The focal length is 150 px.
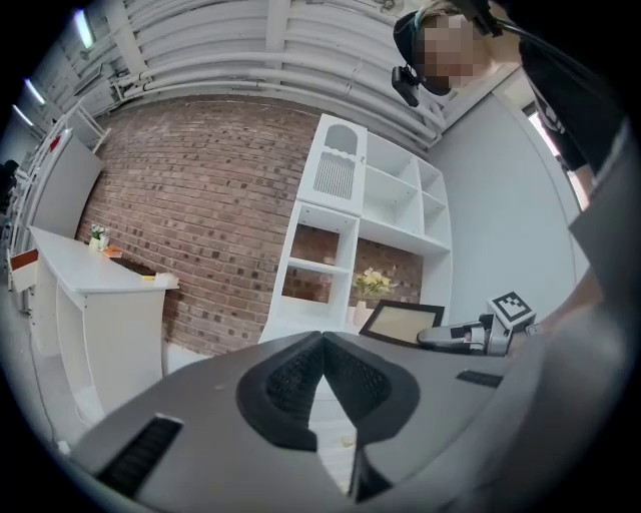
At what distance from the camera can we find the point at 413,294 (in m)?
1.035

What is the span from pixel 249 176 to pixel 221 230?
39.8 cm

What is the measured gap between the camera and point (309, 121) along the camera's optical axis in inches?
41.88

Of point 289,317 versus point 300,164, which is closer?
point 289,317

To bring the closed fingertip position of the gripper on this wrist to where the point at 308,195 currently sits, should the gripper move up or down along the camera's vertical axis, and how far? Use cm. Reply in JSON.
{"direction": "up", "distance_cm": 29.8}

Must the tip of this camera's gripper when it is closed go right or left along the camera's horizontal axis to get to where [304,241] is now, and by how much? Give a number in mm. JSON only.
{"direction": "left", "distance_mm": 94}

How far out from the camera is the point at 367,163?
1.016 metres

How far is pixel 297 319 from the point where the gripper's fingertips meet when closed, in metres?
0.552

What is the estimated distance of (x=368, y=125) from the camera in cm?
123.8

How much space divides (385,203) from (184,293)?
1.399 meters

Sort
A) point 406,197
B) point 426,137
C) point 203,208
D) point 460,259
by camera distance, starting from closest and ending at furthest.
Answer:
point 203,208, point 406,197, point 460,259, point 426,137

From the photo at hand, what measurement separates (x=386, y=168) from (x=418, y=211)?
48.2cm

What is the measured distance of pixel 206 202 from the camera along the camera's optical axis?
787mm

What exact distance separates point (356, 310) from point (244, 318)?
0.605m

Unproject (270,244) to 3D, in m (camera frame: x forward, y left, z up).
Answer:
(0.851, 0.282, 0.055)

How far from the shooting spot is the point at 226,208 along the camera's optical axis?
81.4 centimetres

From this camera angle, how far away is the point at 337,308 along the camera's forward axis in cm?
64.2

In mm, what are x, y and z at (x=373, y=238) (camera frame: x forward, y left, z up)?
(896, -328, 95)

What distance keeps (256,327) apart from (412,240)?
3.287 ft

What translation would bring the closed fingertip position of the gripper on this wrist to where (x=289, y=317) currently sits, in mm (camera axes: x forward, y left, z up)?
(502, 134, -215)

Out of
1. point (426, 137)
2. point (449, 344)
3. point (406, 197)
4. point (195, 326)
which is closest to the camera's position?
point (449, 344)

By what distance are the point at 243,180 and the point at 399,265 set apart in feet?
4.005

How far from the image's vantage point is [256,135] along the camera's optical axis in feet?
3.048

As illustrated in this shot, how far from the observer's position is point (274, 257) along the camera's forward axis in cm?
84.5

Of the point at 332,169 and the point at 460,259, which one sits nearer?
the point at 332,169

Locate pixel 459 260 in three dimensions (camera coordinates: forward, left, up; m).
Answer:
(0.981, -1.144, -0.046)

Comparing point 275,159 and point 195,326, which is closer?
point 195,326
